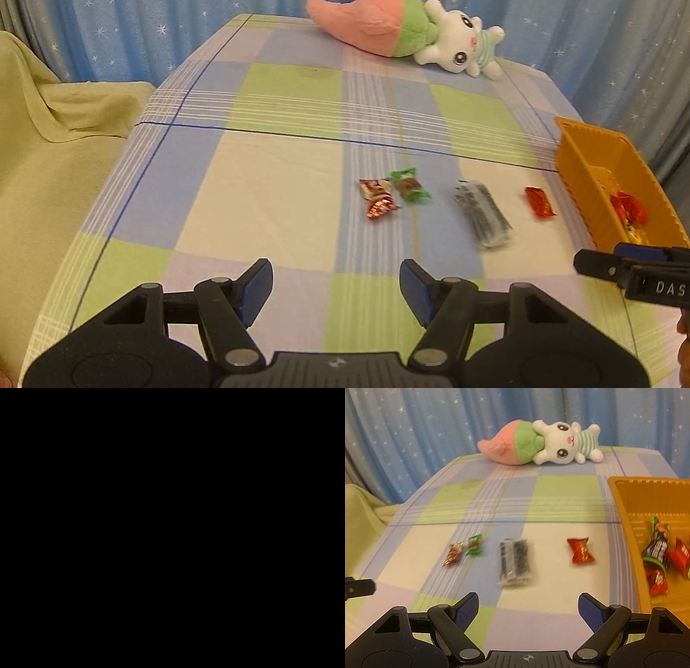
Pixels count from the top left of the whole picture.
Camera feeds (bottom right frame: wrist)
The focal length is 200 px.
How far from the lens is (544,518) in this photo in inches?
14.76

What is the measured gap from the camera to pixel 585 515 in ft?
1.17

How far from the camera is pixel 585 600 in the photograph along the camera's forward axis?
11.3 cm

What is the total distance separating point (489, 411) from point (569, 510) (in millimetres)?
590

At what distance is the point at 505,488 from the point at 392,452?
3.019ft

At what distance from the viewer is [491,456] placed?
1.980 ft

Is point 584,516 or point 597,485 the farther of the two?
point 597,485

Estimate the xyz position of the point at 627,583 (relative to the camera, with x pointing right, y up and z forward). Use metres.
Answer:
(0.149, -0.072, 0.237)

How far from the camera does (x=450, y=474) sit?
2.187 feet

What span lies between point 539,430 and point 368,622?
1.980 ft

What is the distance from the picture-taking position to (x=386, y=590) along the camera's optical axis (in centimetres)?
32.5

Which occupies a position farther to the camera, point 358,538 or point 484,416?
point 358,538

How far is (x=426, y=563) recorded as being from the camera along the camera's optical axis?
35.6 cm

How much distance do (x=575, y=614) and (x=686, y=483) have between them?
30.9 cm

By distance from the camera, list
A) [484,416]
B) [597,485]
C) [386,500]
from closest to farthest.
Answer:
[597,485], [484,416], [386,500]

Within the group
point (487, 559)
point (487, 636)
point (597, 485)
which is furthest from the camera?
point (597, 485)

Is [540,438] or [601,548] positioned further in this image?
[540,438]

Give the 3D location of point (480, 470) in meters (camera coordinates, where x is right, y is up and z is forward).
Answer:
(-0.118, 0.184, 0.620)

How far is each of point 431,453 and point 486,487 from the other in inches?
23.36

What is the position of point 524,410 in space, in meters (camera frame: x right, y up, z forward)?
(0.023, 0.488, 0.729)

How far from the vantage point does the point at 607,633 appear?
6.3cm

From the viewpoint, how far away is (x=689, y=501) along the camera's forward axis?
0.913ft

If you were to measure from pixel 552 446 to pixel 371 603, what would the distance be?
564 millimetres
